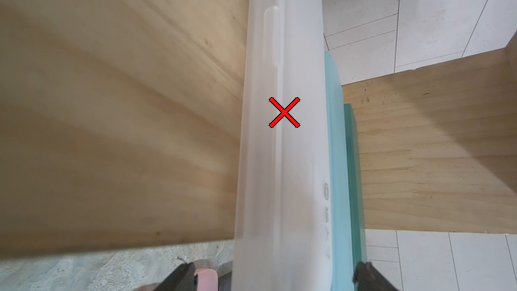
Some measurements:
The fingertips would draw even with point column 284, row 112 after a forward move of 0.8 inches.
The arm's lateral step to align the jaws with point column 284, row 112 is 0.1 inches to the right.
